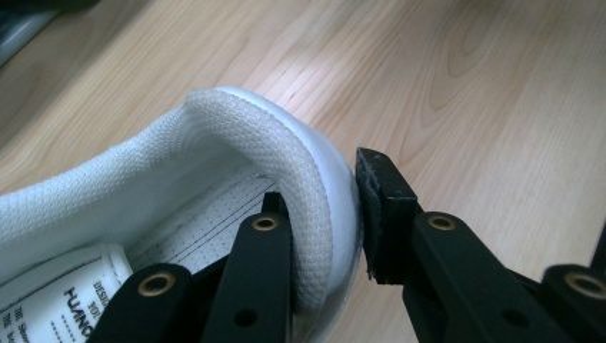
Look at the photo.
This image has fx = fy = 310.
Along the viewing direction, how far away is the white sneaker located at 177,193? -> 12.5 cm from the camera.
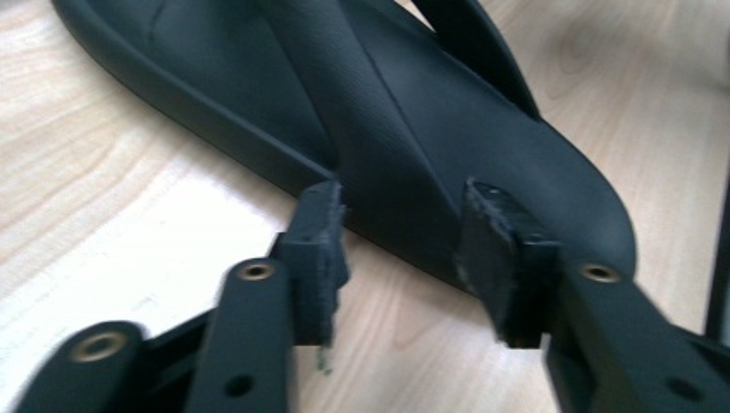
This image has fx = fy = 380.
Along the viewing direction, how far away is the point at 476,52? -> 16.9 cm from the camera.
